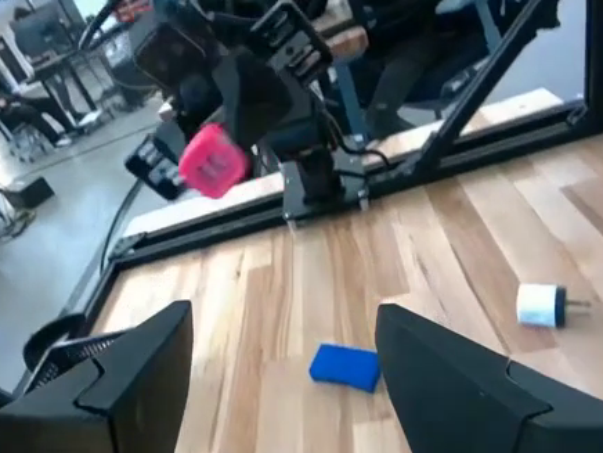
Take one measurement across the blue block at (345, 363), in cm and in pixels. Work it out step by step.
True size: about 3.6 cm
Endpoints: (341, 384), (349, 346)
Apparent size = sqrt((349 - 341)^2 + (384 - 346)^2) = 39 px
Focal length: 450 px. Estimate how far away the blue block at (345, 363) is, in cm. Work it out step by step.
Distance = focal length * true size / apparent size = 450 * 3.6 / 39 = 41.5 cm
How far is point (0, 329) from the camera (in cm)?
252.6
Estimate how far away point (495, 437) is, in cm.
6.5
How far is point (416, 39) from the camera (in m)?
1.559
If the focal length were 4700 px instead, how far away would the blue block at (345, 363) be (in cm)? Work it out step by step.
Distance = focal length * true size / apparent size = 4700 * 3.6 / 39 = 433.8 cm
